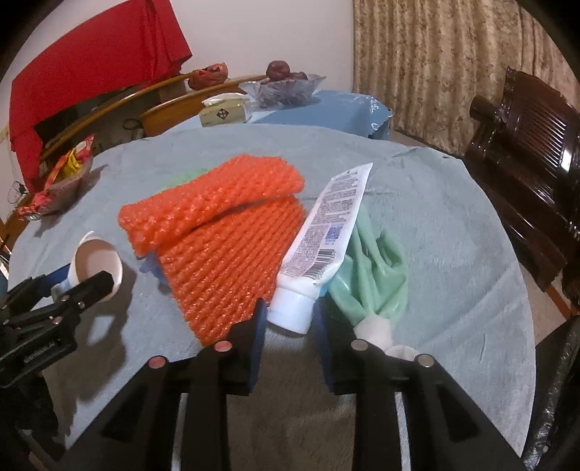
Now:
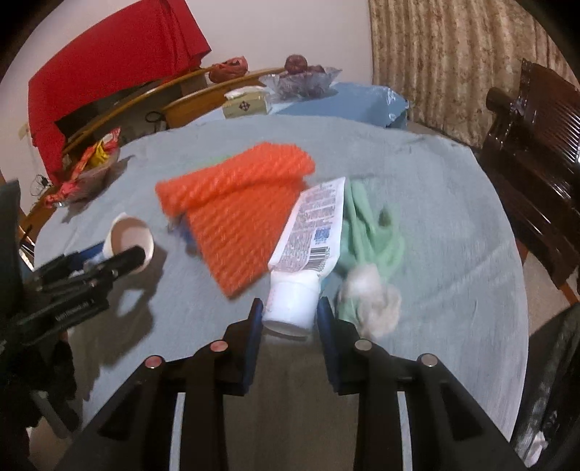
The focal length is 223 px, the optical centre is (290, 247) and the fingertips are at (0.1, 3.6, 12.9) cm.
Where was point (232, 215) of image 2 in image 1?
[212, 249]
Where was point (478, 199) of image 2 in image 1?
[479, 218]
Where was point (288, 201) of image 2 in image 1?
[275, 228]
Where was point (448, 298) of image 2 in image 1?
[456, 332]
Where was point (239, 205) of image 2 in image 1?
[219, 237]
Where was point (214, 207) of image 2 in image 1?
[189, 241]
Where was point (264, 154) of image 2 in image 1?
[246, 170]
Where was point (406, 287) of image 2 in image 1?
[412, 323]
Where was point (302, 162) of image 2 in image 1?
[290, 179]
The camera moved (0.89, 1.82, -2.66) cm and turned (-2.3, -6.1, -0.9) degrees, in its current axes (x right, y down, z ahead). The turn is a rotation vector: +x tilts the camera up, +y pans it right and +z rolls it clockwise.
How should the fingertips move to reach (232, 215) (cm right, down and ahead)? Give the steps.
Match in image 1: (212, 249)
Lens distortion: small
Without the rotation = (212, 249) rotated by (2.3, 6.1, 0.9) degrees = (238, 239)
Shift in y = 239 − 215 = 24 px
Pixels from centre = 239 − 247 = -8 px
Depth = (focal length × move down − pixels from centre × move ahead) / shift = (223 × 1.82 − (-8) × (-2.66)) / 24 = (405.86 − 21.28) / 24 = 384.58 / 24 = 16.0 cm
Right of the camera = (x − centre x) × depth / focal length = (232 − 290) × 16.0 / 223 = -4.2 cm
Down from the camera = (y − centre y) × depth / focal length = (215 − 247) × 16.0 / 223 = -2.3 cm
Offset = (right, down, depth) − fingertips = (-4.2, -2.3, 16.0) − (0.1, 3.6, 12.9) = (-4.3, -5.9, 3.1) cm
Is that point where the fingertips would close? no
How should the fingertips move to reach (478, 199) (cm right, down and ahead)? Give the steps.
Match in image 1: (479, 218)
Lens distortion: large, but it has little effect on this depth
Without the rotation = (479, 218) rotated by (2.3, 6.1, 0.9) degrees = (526, 209)
Shift in x = 526 − 478 = 48 px
Pixels from centre = 526 − 290 = 236 px
Depth = (focal length × move right − pixels from centre × move ahead) / shift = (223 × 0.89 − 236 × (-2.66)) / 48 = (198.47 − (-627.76)) / 48 = 826.23 / 48 = 17.2 cm
Right of the camera ≈ 20.3 cm
Down from the camera ≈ -5.1 cm
Offset = (right, down, depth) − fingertips = (20.3, -5.1, 17.2) − (0.1, 3.6, 12.9) = (20.2, -8.7, 4.3) cm
Is that point where the fingertips would close? no
